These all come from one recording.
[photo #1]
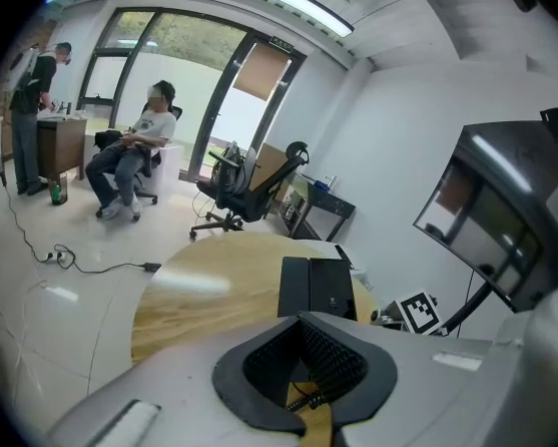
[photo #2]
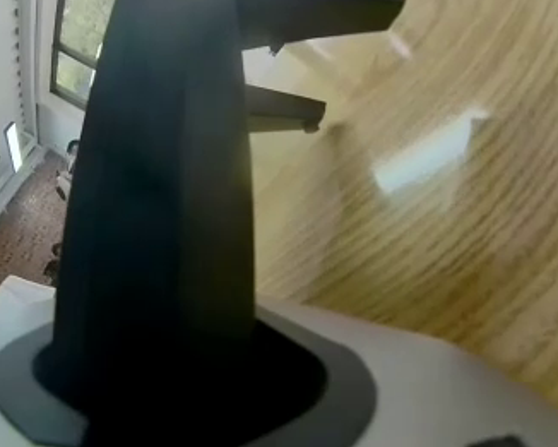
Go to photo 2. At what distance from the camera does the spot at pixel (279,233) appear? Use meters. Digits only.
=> 0.151
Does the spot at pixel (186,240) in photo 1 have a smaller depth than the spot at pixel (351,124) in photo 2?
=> No
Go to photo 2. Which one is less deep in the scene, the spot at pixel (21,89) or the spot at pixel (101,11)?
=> spot at pixel (101,11)
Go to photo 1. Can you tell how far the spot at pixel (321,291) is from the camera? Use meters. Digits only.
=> 0.229
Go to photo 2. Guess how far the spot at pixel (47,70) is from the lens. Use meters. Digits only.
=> 2.006
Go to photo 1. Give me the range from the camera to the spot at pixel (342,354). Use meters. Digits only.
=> 0.058
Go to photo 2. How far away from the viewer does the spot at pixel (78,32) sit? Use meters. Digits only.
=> 1.756
